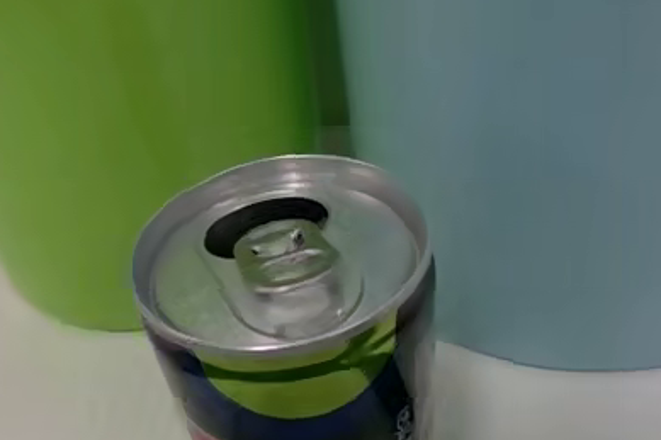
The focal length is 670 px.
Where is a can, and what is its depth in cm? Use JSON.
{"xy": [298, 335], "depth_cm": 9.8}
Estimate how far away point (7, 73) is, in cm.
19.3
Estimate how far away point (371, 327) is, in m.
0.098
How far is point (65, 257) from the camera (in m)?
0.243
